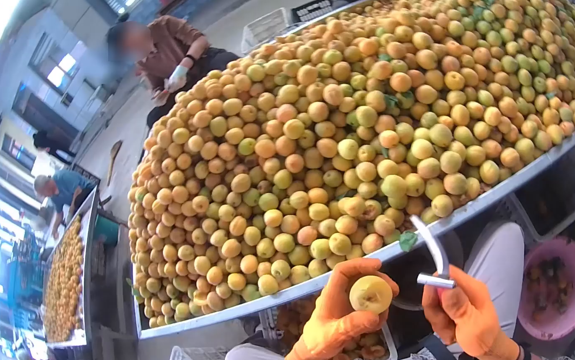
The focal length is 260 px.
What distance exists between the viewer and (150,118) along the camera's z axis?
1283mm

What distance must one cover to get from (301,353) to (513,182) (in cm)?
49.1

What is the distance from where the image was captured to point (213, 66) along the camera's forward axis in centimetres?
131.9

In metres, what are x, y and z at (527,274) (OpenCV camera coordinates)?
(0.781, 0.314, 0.526)

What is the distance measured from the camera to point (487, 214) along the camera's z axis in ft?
2.310

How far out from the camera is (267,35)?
178.2 centimetres

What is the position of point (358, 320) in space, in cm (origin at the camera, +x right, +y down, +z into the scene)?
(6.7, 13.9, 22.0)

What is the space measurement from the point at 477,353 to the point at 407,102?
0.488 meters

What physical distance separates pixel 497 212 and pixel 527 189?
0.494ft

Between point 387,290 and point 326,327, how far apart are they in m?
0.075

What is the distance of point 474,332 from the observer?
15.8 cm

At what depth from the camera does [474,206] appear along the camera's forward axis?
39.1 centimetres

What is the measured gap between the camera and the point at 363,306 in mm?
225

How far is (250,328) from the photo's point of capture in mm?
892

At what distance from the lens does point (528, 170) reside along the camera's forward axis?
1.145 feet

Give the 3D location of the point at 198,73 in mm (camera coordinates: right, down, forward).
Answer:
(-529, -609, 1336)

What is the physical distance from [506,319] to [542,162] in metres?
0.335
